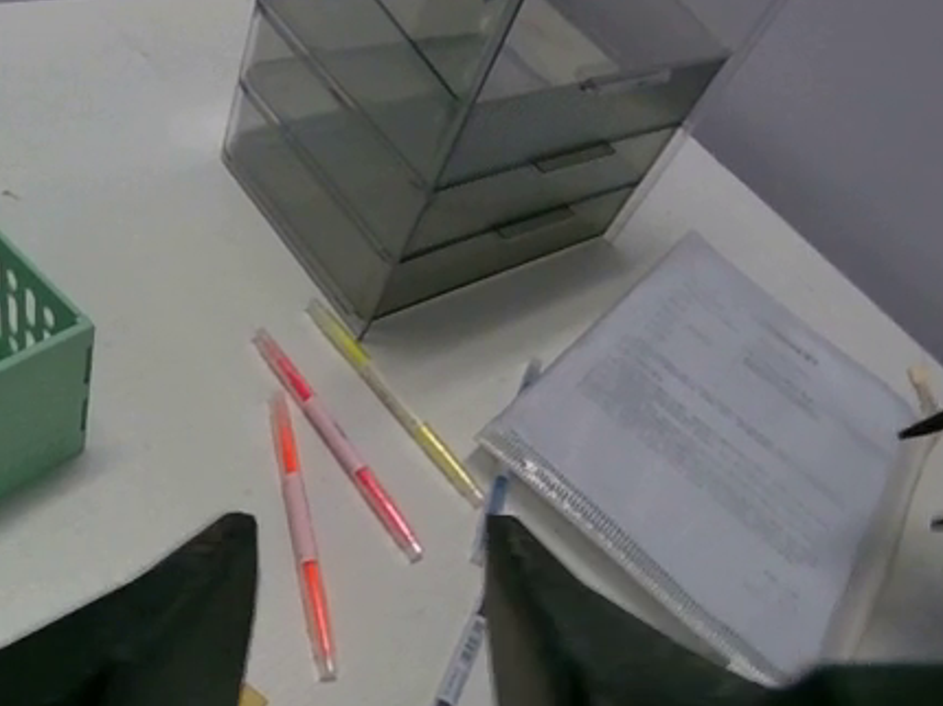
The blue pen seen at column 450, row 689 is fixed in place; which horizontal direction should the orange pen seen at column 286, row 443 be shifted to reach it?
Right.
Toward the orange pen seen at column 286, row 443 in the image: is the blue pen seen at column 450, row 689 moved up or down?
Up.
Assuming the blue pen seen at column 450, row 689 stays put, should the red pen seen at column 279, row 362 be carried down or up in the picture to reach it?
Down.
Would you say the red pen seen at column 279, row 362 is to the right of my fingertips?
Nope.
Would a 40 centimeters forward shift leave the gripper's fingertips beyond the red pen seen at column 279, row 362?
Yep.
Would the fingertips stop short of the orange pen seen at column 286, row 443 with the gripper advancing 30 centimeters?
Nope.
